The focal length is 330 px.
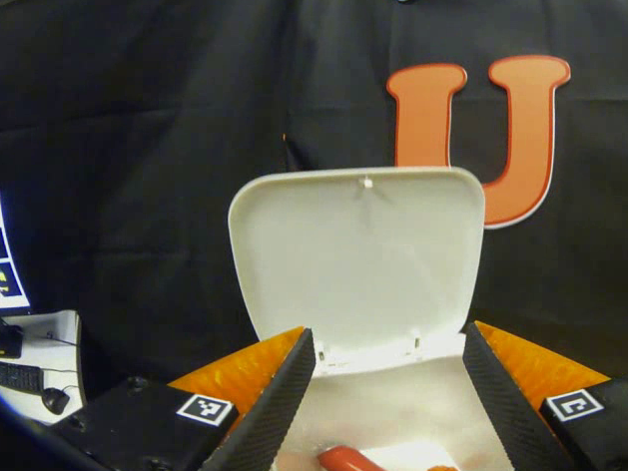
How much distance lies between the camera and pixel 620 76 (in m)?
0.226

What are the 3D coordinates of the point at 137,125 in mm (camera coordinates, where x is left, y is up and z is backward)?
(403, 245, -584)

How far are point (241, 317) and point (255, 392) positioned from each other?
0.727 m

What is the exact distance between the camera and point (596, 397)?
0.173ft

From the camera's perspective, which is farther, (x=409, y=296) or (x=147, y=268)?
(x=147, y=268)

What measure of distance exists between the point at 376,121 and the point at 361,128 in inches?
1.36

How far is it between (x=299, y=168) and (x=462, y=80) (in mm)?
411

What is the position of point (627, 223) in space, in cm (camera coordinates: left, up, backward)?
(-41.5, 0.2, -27.6)

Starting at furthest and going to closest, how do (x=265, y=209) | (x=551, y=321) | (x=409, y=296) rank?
(x=551, y=321) > (x=409, y=296) > (x=265, y=209)

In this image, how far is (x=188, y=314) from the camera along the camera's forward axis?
73.2cm

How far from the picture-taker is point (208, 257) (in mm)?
718

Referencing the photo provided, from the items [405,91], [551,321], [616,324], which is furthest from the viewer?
[405,91]

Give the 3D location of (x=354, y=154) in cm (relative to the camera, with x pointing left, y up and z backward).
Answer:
(-7.8, 18.4, -61.4)

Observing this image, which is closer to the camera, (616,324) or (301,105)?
(616,324)

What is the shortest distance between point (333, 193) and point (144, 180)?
576 mm

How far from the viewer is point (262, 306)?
0.247 meters

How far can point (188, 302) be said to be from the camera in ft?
2.384

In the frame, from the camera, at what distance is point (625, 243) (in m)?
0.284

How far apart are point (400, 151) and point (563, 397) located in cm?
56.9

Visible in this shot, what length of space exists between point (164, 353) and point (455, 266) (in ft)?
2.572

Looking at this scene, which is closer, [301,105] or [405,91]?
[405,91]

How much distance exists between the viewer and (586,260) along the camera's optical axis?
33.9 cm

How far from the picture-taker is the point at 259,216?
8.38 inches
